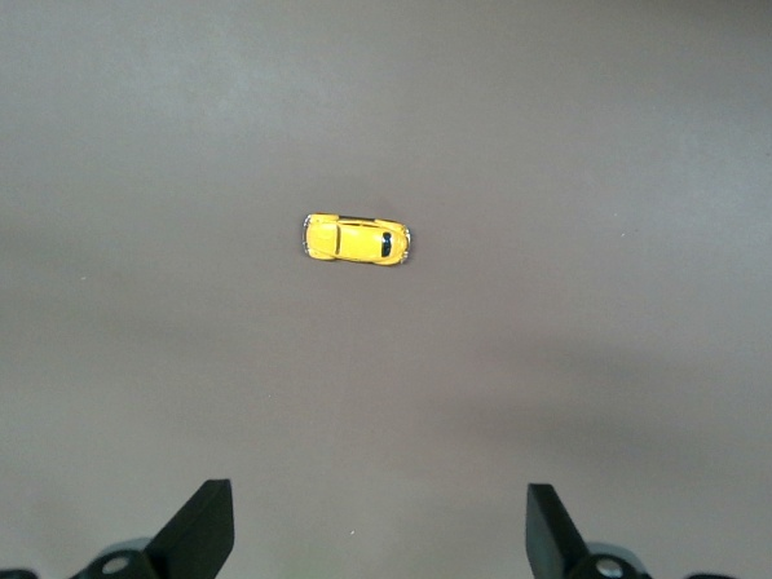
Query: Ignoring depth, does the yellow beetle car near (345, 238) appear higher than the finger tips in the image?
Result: yes
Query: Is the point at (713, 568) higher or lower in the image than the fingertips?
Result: lower
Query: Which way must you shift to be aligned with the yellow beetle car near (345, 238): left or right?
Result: left
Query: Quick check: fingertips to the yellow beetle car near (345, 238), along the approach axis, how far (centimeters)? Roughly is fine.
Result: 36 centimeters
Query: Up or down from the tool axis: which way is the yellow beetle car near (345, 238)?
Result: up
